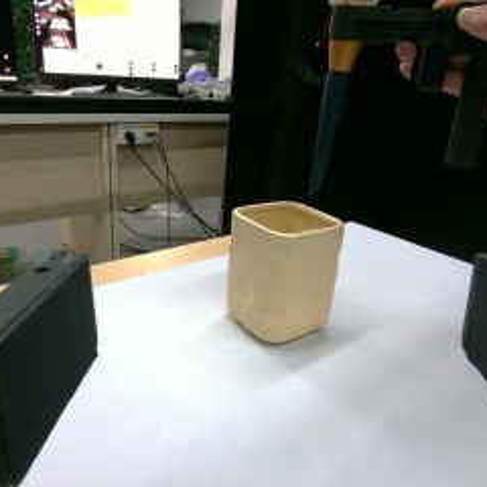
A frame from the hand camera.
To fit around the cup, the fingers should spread 10 cm.
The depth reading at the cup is 35 cm.
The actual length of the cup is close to 14 cm.
